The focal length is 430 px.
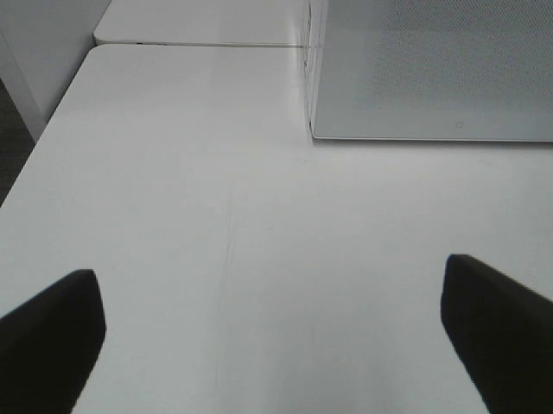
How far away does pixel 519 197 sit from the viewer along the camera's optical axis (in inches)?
19.08

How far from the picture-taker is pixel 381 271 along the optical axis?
1.374 ft

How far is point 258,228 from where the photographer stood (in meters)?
0.453

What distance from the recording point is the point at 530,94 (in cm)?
48.4

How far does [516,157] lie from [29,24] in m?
0.620

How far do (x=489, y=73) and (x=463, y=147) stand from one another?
0.342 ft

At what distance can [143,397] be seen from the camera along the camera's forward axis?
0.339m

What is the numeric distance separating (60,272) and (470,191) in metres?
0.442

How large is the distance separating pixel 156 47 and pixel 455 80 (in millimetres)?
463

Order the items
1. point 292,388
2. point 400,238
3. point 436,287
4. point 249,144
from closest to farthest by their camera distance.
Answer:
point 292,388 → point 436,287 → point 400,238 → point 249,144

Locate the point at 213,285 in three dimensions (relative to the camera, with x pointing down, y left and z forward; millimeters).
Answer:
(92, 58, 406)

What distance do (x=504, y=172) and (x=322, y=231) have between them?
0.238 metres

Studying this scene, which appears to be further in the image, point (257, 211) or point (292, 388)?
point (257, 211)

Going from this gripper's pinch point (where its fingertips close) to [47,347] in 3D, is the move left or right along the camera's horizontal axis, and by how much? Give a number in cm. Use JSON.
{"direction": "left", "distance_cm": 5.0}

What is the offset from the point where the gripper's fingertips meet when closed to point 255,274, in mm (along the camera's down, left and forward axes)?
(52, 19, 293)

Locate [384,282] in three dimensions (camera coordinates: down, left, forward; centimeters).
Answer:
(9.1, -10.5, 41.1)

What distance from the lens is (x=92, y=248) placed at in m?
0.432

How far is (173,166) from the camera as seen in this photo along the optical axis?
1.683 ft

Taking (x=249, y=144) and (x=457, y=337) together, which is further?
(x=249, y=144)

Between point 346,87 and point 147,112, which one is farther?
point 147,112

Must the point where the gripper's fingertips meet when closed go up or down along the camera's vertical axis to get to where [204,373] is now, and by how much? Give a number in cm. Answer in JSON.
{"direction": "down", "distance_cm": 12.0}

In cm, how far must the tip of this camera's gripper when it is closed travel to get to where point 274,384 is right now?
25.8

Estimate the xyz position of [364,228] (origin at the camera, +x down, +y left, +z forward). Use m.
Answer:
(0.043, -0.095, 0.454)

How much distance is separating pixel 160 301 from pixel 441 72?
0.373 m

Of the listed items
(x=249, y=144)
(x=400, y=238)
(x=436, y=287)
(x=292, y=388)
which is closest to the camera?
(x=292, y=388)

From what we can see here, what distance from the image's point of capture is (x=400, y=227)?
454 millimetres

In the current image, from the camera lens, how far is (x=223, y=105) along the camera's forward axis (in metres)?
0.596
